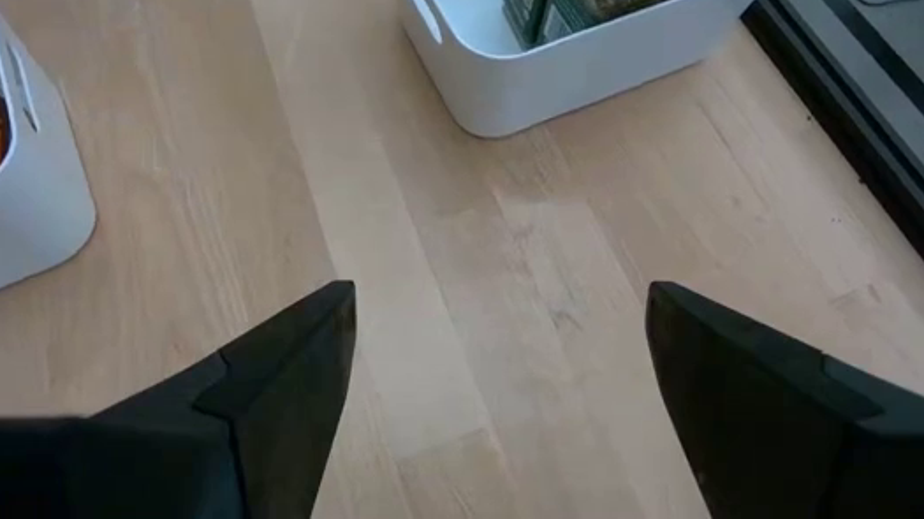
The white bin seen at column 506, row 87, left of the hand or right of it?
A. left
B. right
B. right
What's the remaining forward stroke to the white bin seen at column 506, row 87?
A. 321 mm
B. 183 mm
B. 183 mm
